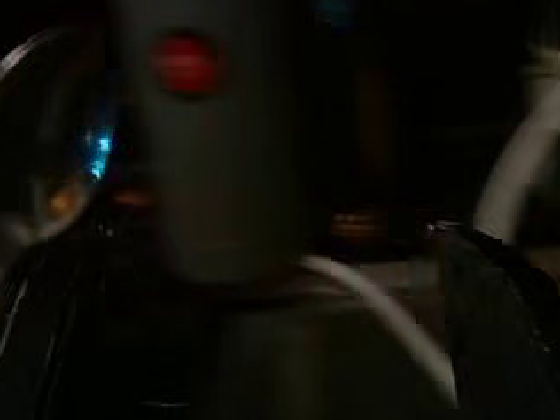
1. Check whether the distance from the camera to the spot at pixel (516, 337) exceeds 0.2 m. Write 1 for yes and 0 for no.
0
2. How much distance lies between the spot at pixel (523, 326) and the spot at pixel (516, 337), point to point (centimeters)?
Approximately 0.2 cm
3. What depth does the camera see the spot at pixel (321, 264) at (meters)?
Approximately 0.541 m
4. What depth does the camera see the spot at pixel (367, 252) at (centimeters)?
Approximately 55.8 cm
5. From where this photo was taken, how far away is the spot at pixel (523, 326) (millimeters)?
Approximately 84 mm
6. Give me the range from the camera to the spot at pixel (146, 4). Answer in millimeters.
Approximately 435 mm
